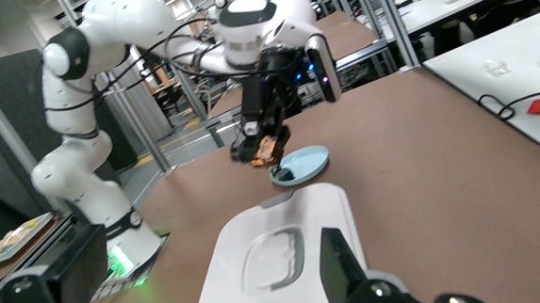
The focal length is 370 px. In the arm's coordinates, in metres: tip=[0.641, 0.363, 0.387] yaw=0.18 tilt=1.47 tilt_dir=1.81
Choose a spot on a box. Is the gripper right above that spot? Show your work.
Box: pixel (263, 289)
Where the gripper would land: below the image
Gap right in the image ≈ -0.072 m
Gap up in the image ≈ 0.231 m
Image right, in the arm's axes = (cos(yaw), sin(yaw)) = (cos(0.18), sin(0.18)) = (0.984, 0.179)
Image up, in the arm's axes = (-sin(yaw), cos(yaw)) = (-0.179, 0.984)
Move = gap right × image right + gap up × image up = -0.072 × (0.984, 0.179) + 0.231 × (-0.179, 0.984) = (-0.112, 0.214) m
Target = tip + move = (0.641, 0.363) + (-0.112, 0.214) = (0.529, 0.577) m
Distance to move = √((-0.112)² + 0.214²) = 0.242 m
Lined up (within 0.02 m)? 0.242 ≥ 0.02, so no
